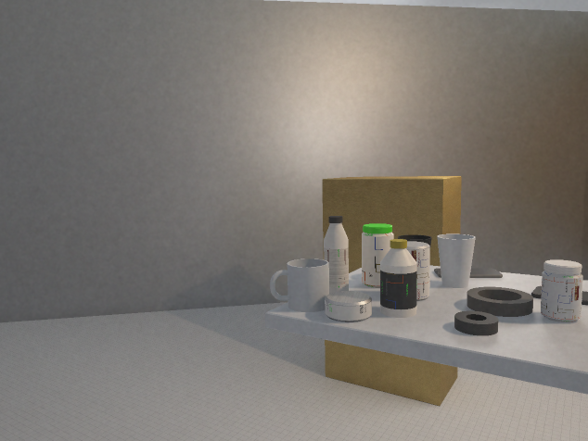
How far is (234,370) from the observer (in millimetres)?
2679

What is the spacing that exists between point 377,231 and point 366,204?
1.327m

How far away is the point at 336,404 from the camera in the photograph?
226.8cm

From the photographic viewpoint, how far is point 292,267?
2.835 ft

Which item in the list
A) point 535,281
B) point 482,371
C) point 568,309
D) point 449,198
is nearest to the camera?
point 482,371

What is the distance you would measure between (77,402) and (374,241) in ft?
6.743

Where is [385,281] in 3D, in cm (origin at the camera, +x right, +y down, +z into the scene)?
(16.4, 10.9, 82.5)

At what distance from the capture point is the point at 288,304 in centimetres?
88.9

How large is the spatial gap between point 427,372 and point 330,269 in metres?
1.530

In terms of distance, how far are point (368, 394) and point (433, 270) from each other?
140.9 cm

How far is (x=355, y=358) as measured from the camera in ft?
8.019

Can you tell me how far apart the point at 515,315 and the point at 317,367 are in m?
2.020

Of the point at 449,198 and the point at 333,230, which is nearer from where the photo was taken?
the point at 333,230

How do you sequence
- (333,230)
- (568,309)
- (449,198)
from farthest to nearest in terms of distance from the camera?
(449,198) > (333,230) > (568,309)

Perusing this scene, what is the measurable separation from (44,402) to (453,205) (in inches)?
90.30

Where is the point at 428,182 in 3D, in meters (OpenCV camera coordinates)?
(0.622, -0.174, 2.134)

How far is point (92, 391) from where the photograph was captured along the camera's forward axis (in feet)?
8.072

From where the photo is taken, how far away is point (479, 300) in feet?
2.740

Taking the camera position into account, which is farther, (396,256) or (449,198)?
(449,198)

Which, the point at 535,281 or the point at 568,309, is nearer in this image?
the point at 568,309

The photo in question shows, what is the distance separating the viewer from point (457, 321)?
74.9 centimetres

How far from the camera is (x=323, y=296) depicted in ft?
2.846

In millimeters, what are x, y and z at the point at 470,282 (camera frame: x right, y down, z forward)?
(404, 141, 1051)
